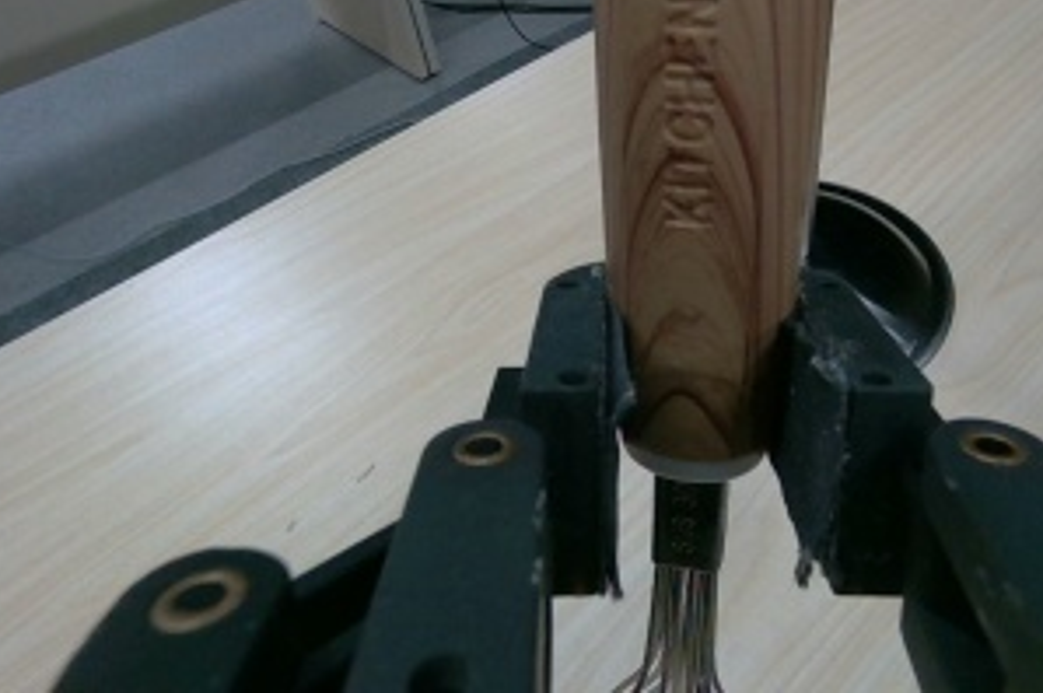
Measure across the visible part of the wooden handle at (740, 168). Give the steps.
Actual size: about 2.5 cm
Edge pixels: (603, 168), (817, 168)
Size in pixels = 817 - 603 = 214 px
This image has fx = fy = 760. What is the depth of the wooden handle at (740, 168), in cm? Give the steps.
Depth = focal length * actual size / size in pixels = 760 * 2.5 / 214 = 8.9 cm
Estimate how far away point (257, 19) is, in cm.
202.8
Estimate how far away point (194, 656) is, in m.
0.05
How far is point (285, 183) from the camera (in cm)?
147.6
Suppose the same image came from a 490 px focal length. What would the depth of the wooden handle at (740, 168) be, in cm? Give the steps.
Depth = focal length * actual size / size in pixels = 490 * 2.5 / 214 = 5.7 cm
